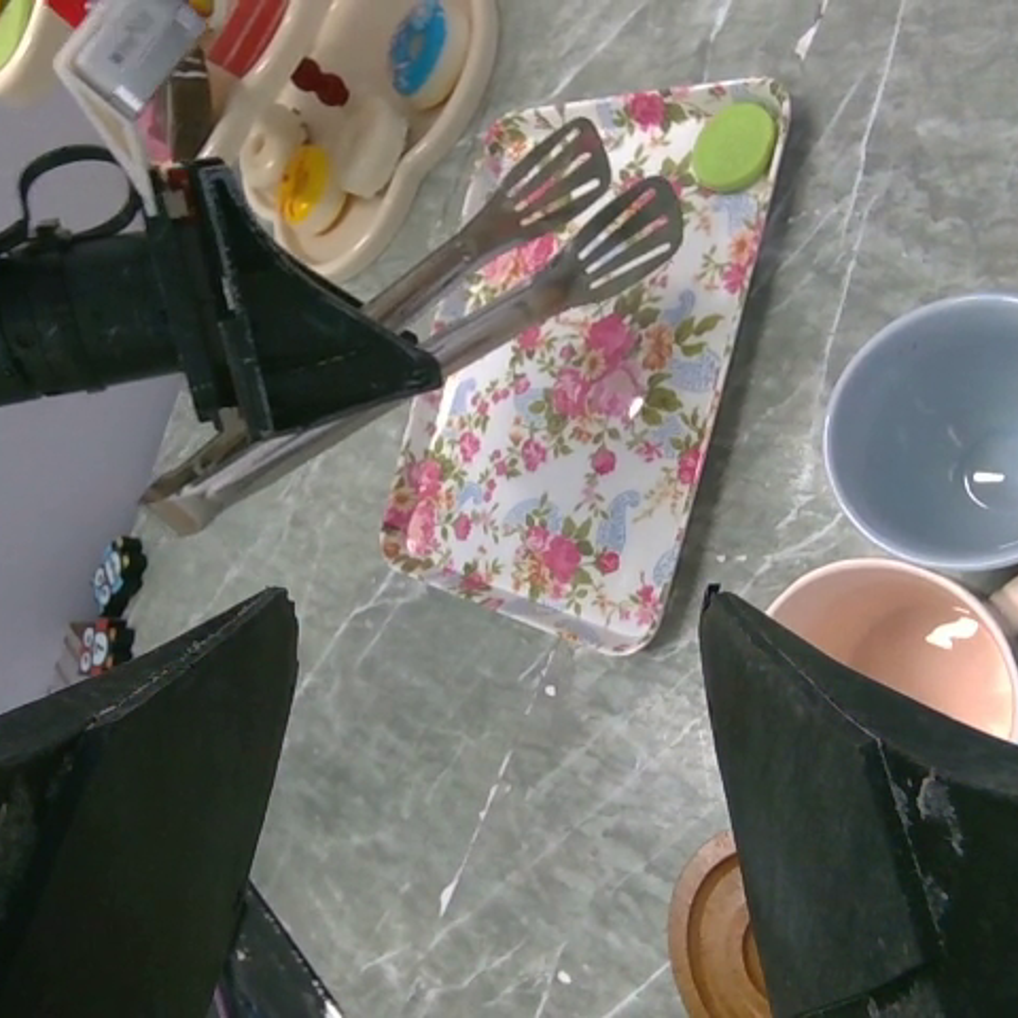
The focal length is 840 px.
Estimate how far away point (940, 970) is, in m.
0.065
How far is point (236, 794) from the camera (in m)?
0.117
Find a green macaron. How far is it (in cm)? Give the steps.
Pixel: (734, 147)
Endpoints: (720, 191), (749, 102)
Size in pixels = √((749 - 720)² + (191 - 102)²) = 94 px
Physical size ≈ 4.6 cm
Depth = focal length · physical size / size in pixels = 840 · 4.6 / 94 = 41.1 cm
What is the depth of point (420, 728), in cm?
51.2
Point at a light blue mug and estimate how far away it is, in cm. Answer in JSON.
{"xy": [985, 418], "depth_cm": 29.9}
